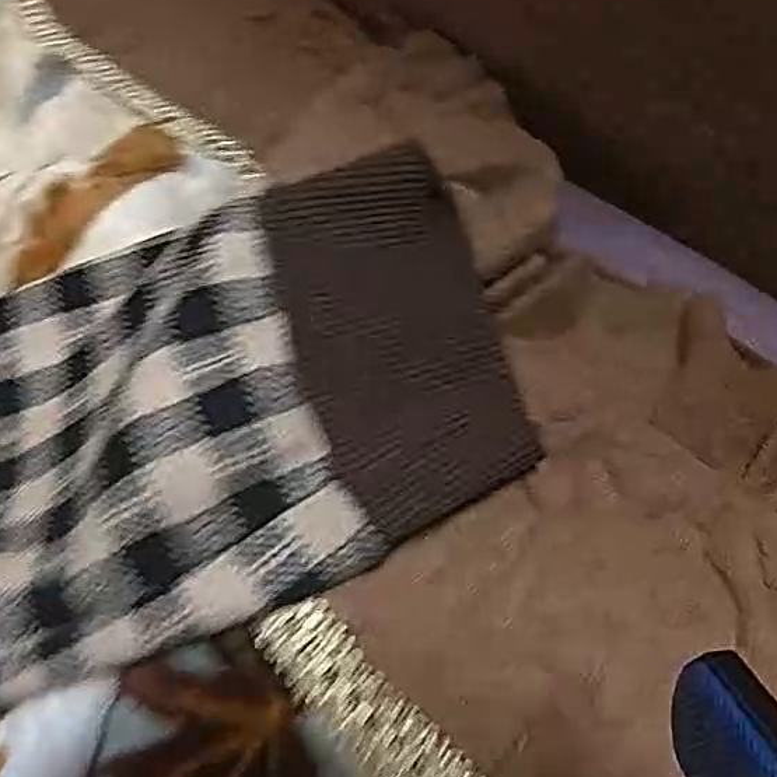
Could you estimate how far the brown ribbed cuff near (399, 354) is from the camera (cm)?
21.1 cm or so.

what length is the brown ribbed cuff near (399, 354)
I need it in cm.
I'd put the brown ribbed cuff near (399, 354) at 9.2 cm.

